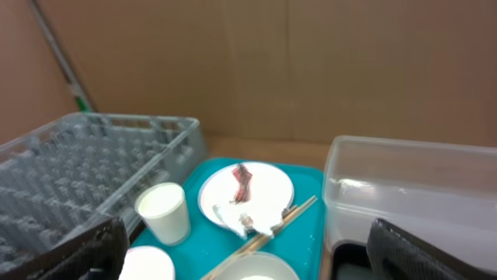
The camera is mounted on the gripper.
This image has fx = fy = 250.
What's the sideways direction that gets the gripper clear of the chopstick at 259,239?
A) left
B) right
A) left
If the gripper's fingertips can go 61 cm, is the white bowl at 258,267 too far away to reach in a straight line?
A) Yes
B) No
B) No
